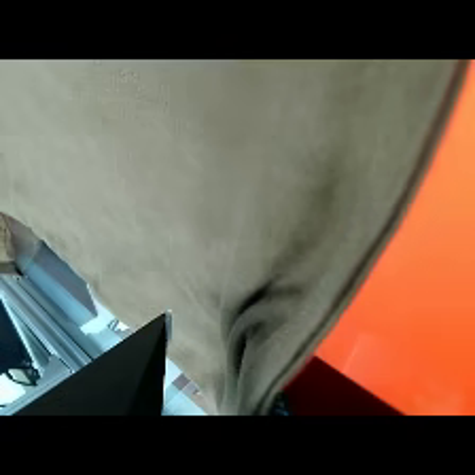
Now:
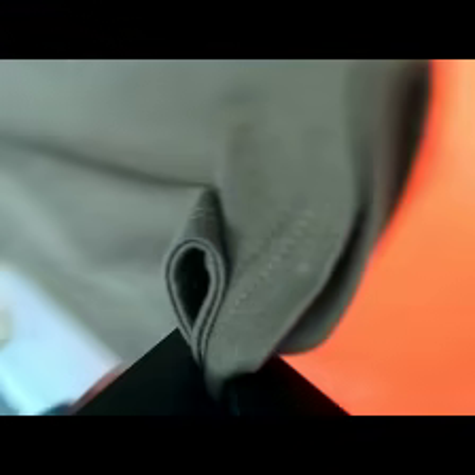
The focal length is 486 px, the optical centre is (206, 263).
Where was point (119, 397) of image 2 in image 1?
on the gripper
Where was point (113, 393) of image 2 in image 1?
on the gripper
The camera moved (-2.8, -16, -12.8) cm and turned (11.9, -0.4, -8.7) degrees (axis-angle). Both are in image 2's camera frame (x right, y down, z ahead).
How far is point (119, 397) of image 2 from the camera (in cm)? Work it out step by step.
Same point in image 1: it moves with the camera, so can't triangulate
Depth ≈ 12.9 cm
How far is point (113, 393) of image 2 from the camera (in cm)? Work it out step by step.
Same point in image 1: it moves with the camera, so can't triangulate
Depth ≈ 13.0 cm
